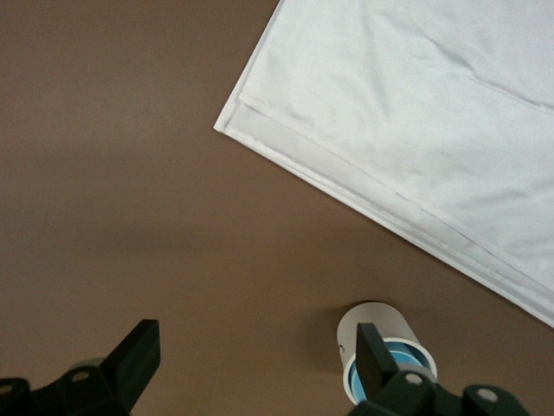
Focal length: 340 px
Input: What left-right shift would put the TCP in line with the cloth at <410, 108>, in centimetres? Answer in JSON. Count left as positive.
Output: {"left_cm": -15.2}
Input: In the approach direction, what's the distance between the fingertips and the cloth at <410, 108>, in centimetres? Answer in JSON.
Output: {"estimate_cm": 21.2}
